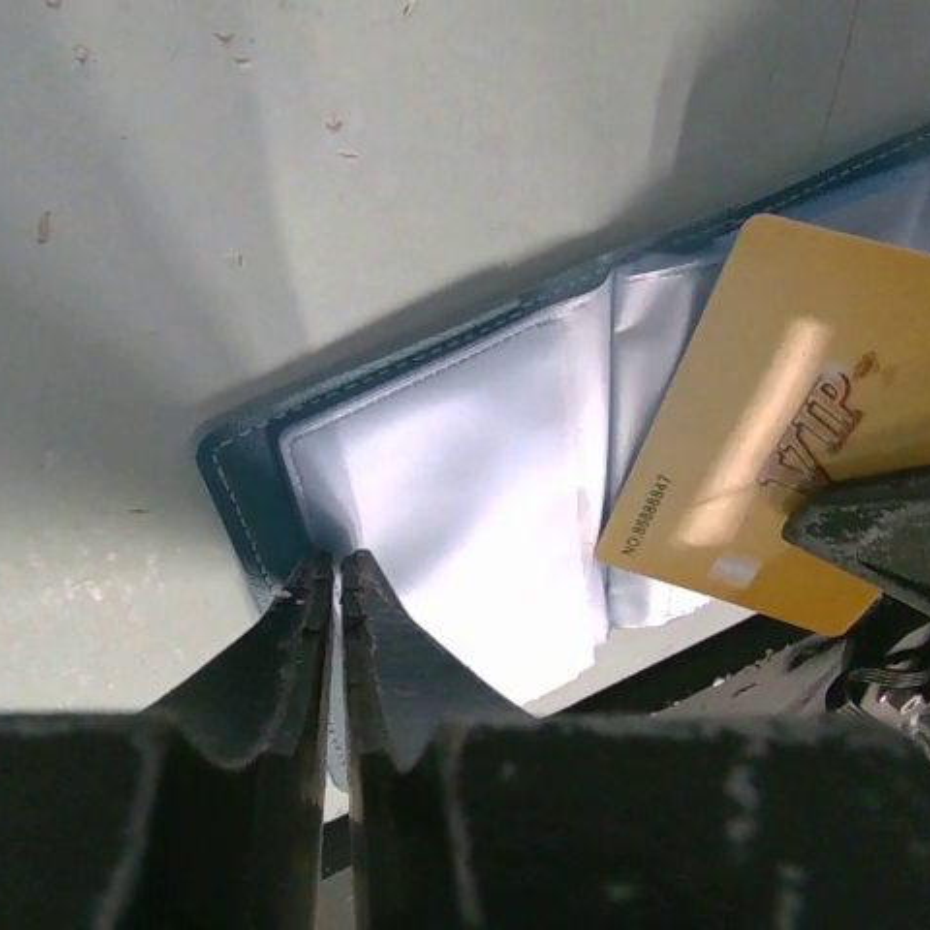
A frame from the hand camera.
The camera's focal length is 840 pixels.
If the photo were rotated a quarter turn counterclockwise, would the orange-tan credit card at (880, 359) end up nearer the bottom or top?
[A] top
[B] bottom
A
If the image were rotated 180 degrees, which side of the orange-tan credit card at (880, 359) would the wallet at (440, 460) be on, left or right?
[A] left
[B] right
B
